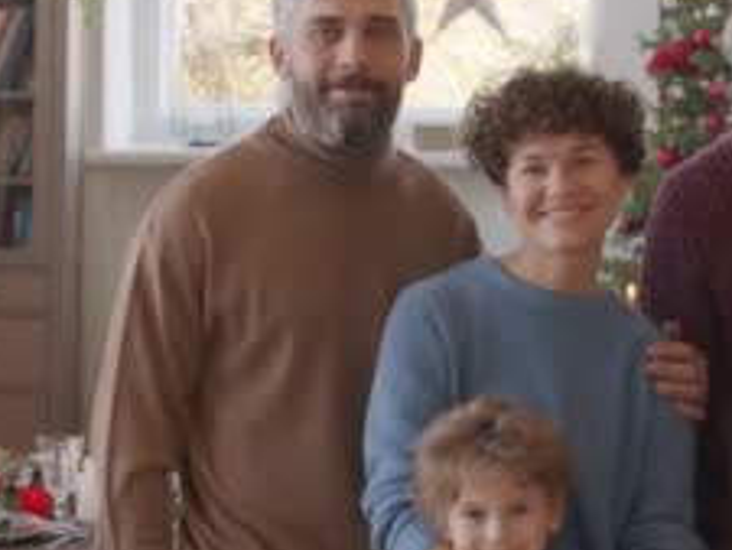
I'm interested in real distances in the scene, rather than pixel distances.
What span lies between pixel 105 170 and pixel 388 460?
224 inches

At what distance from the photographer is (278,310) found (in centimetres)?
284

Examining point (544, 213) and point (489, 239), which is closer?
point (544, 213)

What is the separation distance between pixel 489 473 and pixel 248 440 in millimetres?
388

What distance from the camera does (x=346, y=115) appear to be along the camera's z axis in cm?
283

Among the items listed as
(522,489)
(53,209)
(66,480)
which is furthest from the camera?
(53,209)

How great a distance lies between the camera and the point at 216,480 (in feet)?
9.50

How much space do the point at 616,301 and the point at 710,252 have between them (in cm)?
15

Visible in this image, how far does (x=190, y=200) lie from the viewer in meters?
2.85

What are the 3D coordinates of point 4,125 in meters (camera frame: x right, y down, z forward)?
(-1.11, -0.46, 8.04)

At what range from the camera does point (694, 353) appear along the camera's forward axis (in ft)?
8.92

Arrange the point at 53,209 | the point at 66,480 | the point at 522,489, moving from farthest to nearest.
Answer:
1. the point at 53,209
2. the point at 66,480
3. the point at 522,489

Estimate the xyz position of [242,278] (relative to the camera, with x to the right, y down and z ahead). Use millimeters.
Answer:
(-135, 4, 2838)

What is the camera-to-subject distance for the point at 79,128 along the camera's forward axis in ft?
27.2

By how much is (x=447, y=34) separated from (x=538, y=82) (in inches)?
233

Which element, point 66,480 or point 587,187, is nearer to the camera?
point 587,187

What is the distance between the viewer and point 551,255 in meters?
2.71

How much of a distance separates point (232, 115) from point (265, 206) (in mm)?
5812

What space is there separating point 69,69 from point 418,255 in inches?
208

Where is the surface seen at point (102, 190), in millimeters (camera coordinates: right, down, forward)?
(-840, -269, 8304)

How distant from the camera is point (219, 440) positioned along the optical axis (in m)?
2.88

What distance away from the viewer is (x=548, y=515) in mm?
2638

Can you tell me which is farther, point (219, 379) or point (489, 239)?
point (489, 239)
